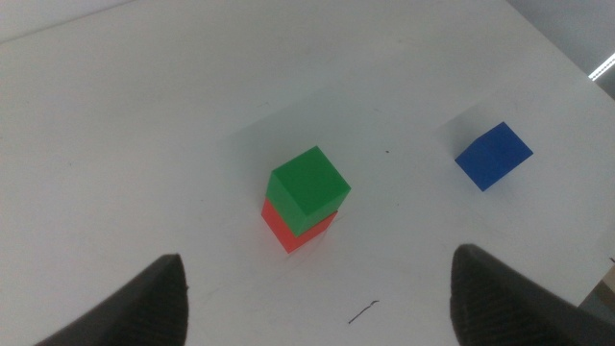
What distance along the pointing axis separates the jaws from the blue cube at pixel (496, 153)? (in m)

0.363

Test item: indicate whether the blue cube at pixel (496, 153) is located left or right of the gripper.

right

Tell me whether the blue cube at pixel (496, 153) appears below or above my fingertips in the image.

above

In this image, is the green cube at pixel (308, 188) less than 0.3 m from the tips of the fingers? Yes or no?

yes

